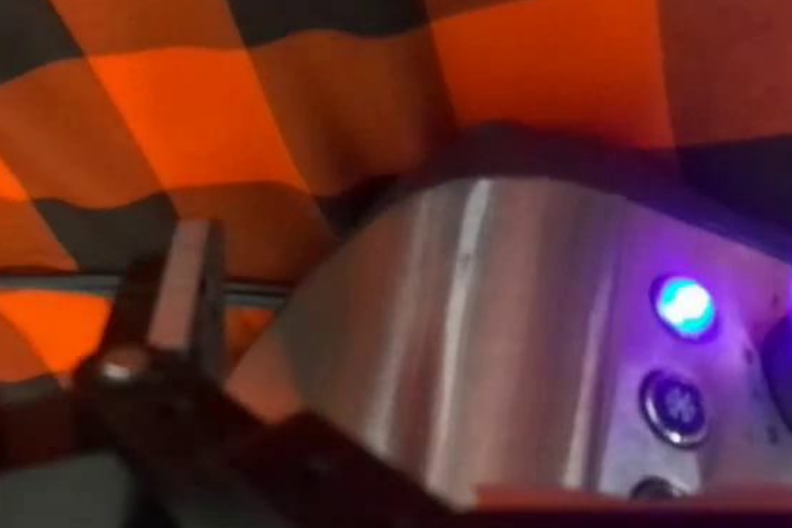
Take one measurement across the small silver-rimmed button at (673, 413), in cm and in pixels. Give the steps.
Actual span ≈ 1.0 cm
Endpoints: (673, 373), (673, 443)
Span in the image = 443 - 373 = 70 px
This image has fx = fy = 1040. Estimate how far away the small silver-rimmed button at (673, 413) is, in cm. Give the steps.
Distance from the camera = focal length × actual span / span in the image = 1040 × 1.0 / 70 = 14.9 cm
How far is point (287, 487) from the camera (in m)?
0.090
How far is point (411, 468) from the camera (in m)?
0.152
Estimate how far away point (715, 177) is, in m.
0.195
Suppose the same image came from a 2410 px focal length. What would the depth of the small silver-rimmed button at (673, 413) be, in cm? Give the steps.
Distance from the camera = focal length × actual span / span in the image = 2410 × 1.0 / 70 = 34.4 cm
